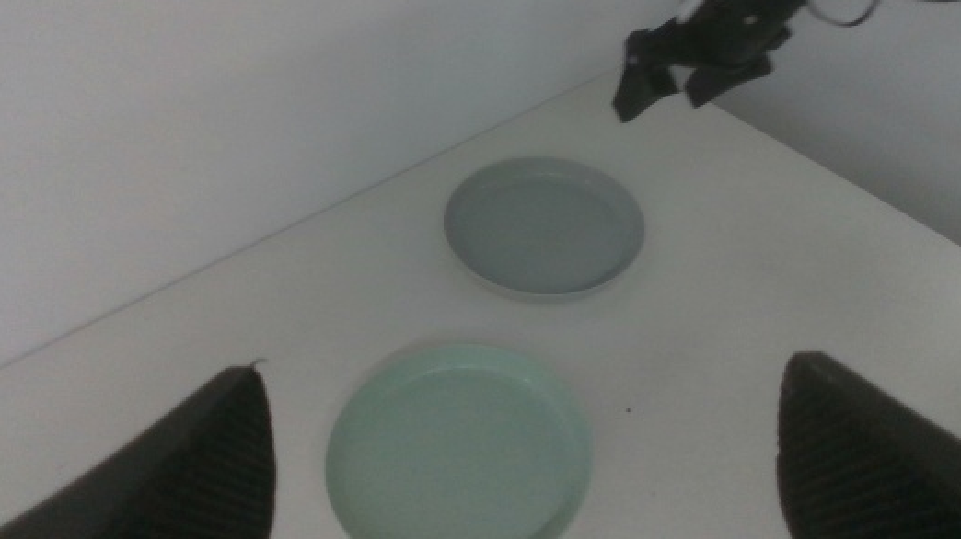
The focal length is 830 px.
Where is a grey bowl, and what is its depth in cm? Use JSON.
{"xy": [544, 227], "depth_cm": 77.2}
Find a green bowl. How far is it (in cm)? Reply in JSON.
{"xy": [457, 446], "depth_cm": 60.9}
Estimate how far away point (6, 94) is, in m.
0.547
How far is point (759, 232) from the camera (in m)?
0.770
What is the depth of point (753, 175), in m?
0.828
